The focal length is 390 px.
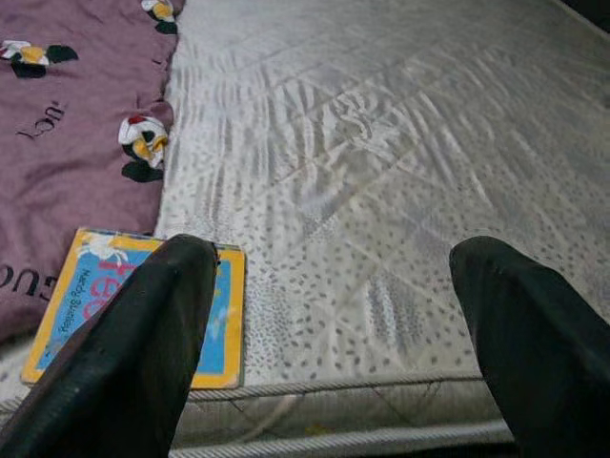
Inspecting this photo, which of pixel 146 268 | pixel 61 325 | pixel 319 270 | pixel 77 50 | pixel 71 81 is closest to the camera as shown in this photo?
pixel 146 268

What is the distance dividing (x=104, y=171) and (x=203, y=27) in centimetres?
52.9

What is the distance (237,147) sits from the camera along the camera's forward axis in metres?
0.63

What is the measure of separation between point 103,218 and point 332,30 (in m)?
0.76

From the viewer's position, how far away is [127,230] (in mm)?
468

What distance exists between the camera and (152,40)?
79.2 centimetres

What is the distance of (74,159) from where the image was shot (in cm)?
52.3

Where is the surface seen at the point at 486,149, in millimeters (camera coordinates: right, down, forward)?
(332, -141, 709)

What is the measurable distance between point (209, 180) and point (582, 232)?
0.57m

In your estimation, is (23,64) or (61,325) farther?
(23,64)

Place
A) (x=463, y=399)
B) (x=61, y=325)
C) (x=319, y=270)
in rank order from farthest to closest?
(x=319, y=270)
(x=463, y=399)
(x=61, y=325)

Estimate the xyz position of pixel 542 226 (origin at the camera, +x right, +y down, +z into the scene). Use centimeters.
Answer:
(36.1, 0.0, 59.0)

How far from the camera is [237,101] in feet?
2.33

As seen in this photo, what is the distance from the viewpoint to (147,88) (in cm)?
66.1

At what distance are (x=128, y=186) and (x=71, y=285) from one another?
0.543 ft

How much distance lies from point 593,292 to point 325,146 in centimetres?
43.6

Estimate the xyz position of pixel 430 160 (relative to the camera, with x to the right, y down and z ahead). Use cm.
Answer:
(21.4, -11.2, 66.3)

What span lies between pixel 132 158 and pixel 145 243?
165 mm

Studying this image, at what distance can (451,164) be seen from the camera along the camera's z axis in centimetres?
66.5

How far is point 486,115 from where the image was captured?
2.583 ft

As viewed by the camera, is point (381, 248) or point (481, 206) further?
point (481, 206)

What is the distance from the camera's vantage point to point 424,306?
0.47 m

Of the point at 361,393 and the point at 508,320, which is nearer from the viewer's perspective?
the point at 508,320
